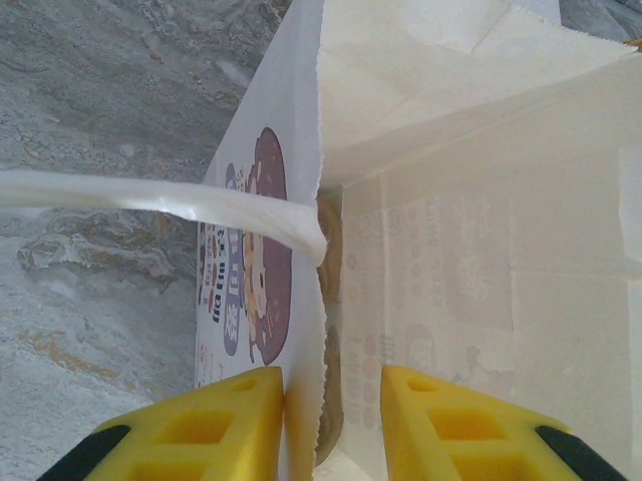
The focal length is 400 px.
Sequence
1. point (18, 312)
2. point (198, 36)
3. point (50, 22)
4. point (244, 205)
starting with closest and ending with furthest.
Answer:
point (244, 205)
point (18, 312)
point (50, 22)
point (198, 36)

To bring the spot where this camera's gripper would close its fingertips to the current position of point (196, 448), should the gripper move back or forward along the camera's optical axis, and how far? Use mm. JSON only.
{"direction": "back", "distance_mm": 34}

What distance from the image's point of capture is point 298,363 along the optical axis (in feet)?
0.275

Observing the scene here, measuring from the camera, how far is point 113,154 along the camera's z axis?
0.306 metres

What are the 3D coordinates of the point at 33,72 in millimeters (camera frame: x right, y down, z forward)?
(-216, -125, 288)

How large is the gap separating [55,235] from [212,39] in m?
0.207

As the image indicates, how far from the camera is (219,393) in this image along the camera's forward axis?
0.075 m

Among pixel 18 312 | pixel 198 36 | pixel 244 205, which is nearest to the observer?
pixel 244 205

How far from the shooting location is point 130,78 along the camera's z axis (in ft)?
1.031

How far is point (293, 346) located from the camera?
8.7 centimetres

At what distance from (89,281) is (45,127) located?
11.8 centimetres

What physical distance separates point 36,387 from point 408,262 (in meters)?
0.274

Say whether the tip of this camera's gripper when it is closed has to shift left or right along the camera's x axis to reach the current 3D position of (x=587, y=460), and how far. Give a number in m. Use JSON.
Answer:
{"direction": "right", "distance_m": 0.035}

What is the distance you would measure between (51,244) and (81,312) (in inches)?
2.15

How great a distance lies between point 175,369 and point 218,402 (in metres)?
0.271

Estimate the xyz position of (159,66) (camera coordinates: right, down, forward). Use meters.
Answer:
(-0.138, -0.145, 0.324)

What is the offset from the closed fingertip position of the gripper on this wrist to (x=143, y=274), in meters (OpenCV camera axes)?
(-0.145, -0.009, 0.216)

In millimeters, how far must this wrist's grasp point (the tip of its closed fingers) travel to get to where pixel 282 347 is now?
15

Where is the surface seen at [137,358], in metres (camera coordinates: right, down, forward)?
(-0.146, 0.091, 0.303)

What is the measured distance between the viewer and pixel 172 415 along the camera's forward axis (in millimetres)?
68

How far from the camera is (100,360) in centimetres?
29.2

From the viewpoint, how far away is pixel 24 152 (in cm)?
28.3

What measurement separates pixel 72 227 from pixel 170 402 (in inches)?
10.82

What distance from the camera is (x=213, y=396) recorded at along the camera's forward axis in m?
0.074

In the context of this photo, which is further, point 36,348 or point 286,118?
point 36,348

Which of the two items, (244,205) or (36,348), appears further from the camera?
(36,348)

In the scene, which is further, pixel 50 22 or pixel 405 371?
pixel 50 22
